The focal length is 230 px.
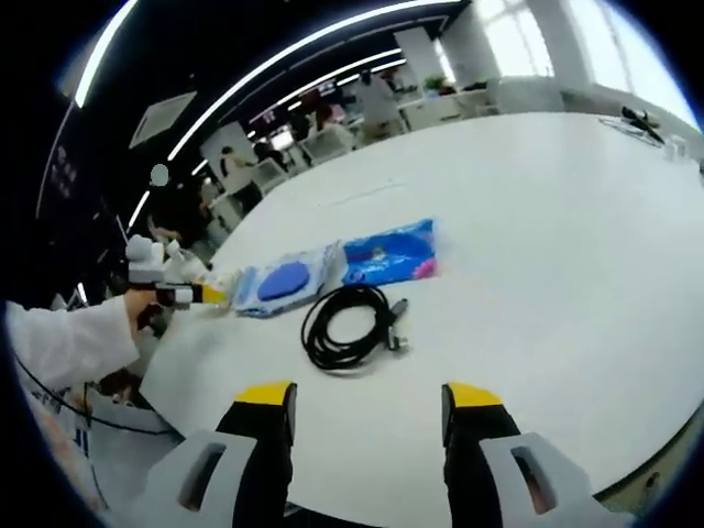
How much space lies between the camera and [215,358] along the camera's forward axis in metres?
0.32

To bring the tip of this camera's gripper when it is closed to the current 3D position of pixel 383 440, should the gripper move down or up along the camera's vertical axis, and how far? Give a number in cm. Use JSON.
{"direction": "down", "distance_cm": 8.0}

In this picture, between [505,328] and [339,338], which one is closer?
[505,328]

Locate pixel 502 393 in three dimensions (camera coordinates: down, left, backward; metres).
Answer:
(0.094, -0.109, -0.143)

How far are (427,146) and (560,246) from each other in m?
0.57

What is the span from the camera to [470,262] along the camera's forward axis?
0.830ft

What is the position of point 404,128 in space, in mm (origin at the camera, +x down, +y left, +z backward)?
(-1892, -519, -2534)

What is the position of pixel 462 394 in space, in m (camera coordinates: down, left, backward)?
(0.051, -0.042, -0.083)

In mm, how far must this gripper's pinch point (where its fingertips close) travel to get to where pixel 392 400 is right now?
76

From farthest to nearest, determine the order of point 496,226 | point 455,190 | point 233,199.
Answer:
point 233,199 > point 455,190 > point 496,226

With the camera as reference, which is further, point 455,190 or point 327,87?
point 327,87

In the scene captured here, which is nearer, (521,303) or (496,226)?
(521,303)

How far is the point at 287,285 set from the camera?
1.161 feet

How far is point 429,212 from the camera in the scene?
1.184 feet

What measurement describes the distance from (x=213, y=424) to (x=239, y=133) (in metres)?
5.74

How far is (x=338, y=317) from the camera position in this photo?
0.913 ft

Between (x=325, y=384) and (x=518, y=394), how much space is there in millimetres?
182

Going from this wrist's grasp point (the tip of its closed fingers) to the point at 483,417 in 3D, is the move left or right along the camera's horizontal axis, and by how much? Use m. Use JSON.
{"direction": "right", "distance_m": 0.033}

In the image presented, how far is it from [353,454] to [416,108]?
3.28m

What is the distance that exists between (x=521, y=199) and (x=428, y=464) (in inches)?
14.43

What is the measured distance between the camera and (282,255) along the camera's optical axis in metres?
0.47

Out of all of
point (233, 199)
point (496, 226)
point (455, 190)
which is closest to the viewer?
point (496, 226)

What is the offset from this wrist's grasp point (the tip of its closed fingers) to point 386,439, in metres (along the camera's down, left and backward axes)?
(0.079, -0.007, -0.027)

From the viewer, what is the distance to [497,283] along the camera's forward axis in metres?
0.22

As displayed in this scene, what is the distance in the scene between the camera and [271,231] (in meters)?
0.62

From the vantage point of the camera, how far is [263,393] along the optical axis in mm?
86

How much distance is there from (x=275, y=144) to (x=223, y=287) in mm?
3490
